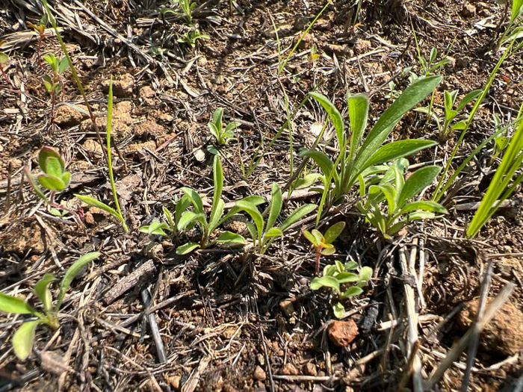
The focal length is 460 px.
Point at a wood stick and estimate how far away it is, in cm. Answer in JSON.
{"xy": [128, 281], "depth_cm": 20.8}
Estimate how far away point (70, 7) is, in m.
0.311
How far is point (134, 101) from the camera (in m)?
0.286
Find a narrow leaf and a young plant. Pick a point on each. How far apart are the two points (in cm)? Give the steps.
Narrow leaf: pixel (74, 274), depth ≈ 19.3 cm
Young plant: pixel (110, 172), depth ≈ 20.7 cm
Offset in the image plane ≈ 4.5 cm
Depth offset = 20.7 − 19.3 = 1.4 cm
Total distance = √(offset in the image plane² + depth offset²) = √(4.5² + 1.4²) = 4.7 cm
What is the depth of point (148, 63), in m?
0.301
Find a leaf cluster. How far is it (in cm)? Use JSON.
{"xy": [398, 198], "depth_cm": 21.2}
